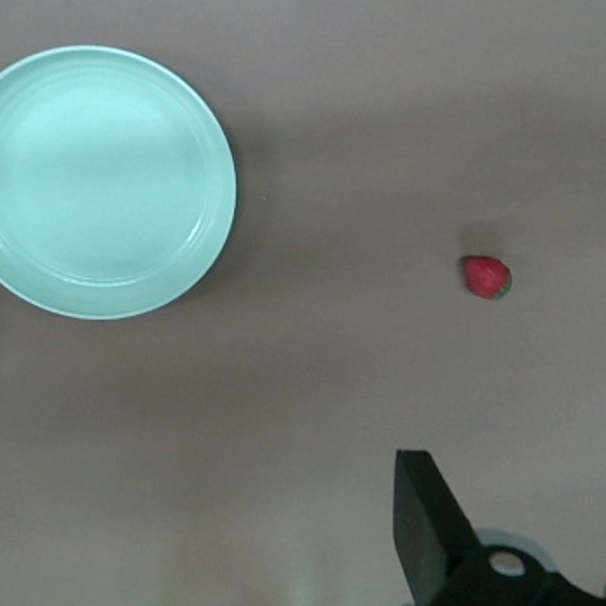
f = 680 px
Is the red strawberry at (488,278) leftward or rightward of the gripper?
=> Right.
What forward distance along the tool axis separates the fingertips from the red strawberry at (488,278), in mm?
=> 343 millimetres.
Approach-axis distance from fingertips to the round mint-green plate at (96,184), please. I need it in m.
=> 0.335 metres.
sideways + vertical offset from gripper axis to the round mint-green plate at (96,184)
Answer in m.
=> Left: 0.094 metres and up: 0.051 metres.
